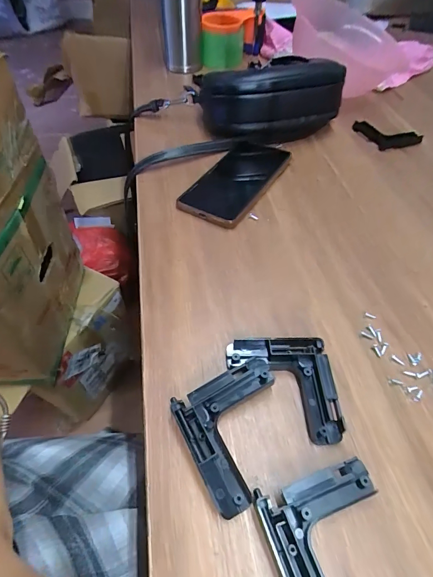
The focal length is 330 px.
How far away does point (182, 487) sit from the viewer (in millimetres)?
207

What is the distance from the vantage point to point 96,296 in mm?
790

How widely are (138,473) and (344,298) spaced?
0.264m

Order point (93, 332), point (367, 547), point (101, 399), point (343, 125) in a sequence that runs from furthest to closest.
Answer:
point (101, 399) → point (93, 332) → point (343, 125) → point (367, 547)

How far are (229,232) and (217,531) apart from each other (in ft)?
0.843

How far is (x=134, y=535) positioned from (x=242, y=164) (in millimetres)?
462

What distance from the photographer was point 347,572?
18.5cm

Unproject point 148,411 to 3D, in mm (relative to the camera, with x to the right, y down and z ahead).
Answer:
(-49, 88, 237)

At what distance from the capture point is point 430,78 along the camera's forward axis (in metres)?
0.631

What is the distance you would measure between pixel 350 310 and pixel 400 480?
13.1 centimetres

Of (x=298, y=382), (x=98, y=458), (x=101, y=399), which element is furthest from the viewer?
(x=101, y=399)

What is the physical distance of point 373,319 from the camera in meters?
0.288

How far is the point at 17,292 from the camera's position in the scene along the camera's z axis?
49.6 centimetres

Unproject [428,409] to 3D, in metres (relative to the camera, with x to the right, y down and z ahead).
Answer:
(0.155, 0.088, 0.242)

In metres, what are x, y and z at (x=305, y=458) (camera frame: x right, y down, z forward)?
(0.059, 0.112, 0.219)

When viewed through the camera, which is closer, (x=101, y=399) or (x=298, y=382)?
(x=298, y=382)

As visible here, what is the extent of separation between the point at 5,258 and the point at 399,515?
1.678 ft

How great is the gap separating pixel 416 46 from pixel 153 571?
88.1 cm

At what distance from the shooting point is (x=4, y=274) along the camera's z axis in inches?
18.15

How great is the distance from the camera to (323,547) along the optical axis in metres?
0.191

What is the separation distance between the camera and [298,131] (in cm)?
46.5

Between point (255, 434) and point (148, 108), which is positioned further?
point (148, 108)

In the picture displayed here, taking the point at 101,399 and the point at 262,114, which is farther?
the point at 101,399
